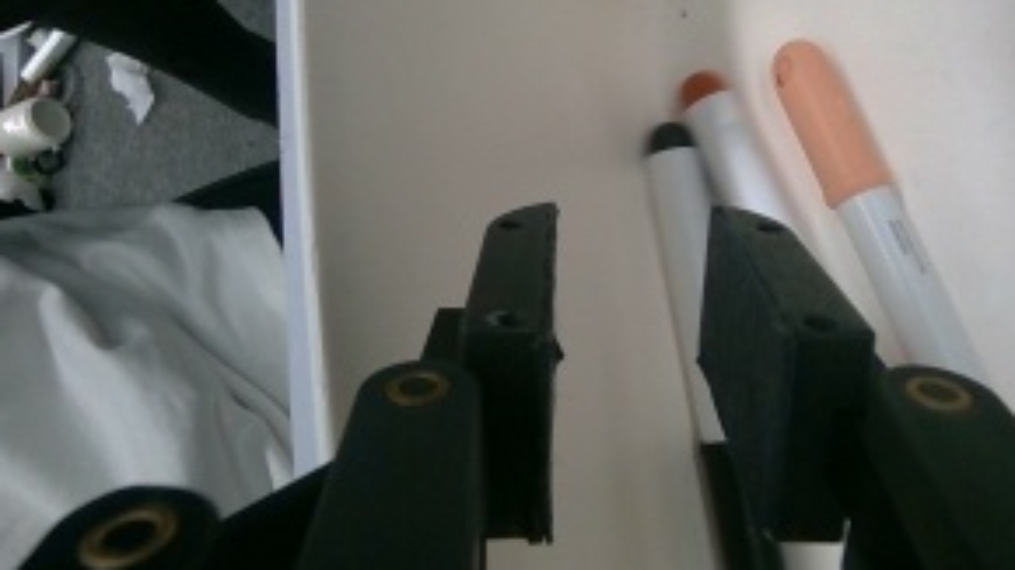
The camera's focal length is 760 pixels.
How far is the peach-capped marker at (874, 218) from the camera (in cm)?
17.8
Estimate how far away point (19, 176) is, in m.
1.27
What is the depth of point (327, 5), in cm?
10.8
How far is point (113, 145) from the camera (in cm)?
127.2
